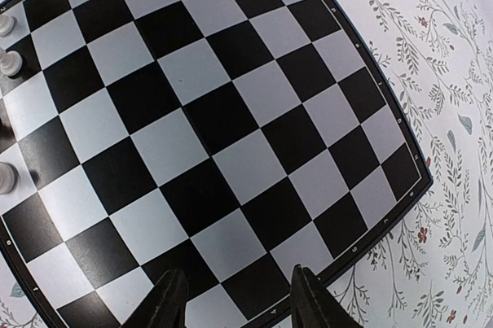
Prompt: how far to the white pawn located at (10, 60) from gripper tips in each direction
1: right 13.4 cm / down 7.7 cm / forward 7.1 cm
2: left 13.4 cm / up 7.7 cm / forward 7.1 cm
3: left 13.4 cm / down 7.7 cm / forward 7.1 cm
4: right 13.4 cm / up 7.7 cm / forward 7.1 cm
Response: 2

Prompt: how far to the board located at (204, 123) from gripper tips in each direction
1: left 1.7 cm / up 3.2 cm / forward 7.7 cm
2: left 1.7 cm / down 3.2 cm / forward 7.7 cm
Response: 1

